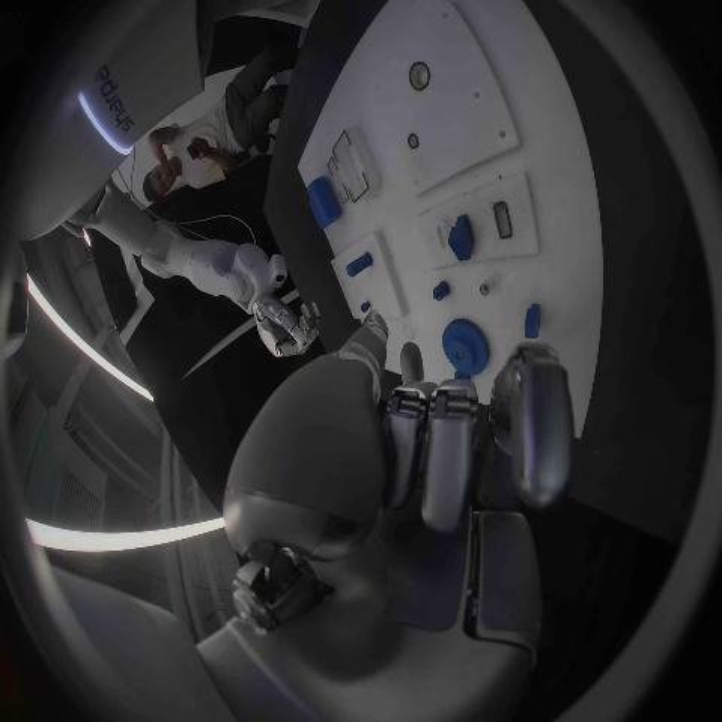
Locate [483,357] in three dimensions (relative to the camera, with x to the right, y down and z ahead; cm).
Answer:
(13.3, -0.4, 20.6)

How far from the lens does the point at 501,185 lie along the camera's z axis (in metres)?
0.11

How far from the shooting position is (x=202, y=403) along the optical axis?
94.0 cm

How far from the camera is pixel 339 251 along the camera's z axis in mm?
359

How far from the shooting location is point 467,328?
211mm

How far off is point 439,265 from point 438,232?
0.03 metres

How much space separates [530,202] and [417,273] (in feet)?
0.49

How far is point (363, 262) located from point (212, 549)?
2.39 metres

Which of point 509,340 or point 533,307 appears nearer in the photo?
point 533,307

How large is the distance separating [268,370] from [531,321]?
1321 mm

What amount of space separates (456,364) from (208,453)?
1.29 meters

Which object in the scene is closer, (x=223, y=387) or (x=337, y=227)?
(x=337, y=227)

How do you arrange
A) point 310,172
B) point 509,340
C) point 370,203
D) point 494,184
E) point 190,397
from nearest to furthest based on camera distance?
point 494,184, point 509,340, point 370,203, point 310,172, point 190,397

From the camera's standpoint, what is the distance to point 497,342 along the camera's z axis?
0.20 m

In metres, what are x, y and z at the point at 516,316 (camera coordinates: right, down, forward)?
(0.147, -0.035, 0.164)

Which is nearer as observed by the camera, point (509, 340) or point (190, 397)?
point (509, 340)

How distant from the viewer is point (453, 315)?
23.0 centimetres

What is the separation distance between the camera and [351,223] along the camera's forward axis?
29.2 centimetres

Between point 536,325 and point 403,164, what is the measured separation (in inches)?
6.78

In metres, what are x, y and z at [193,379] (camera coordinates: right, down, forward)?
(-0.989, 0.084, 0.949)

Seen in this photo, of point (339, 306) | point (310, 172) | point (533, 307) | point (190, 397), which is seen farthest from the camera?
point (190, 397)

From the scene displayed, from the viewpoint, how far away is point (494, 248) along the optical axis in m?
0.14

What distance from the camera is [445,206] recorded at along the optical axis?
0.16 meters
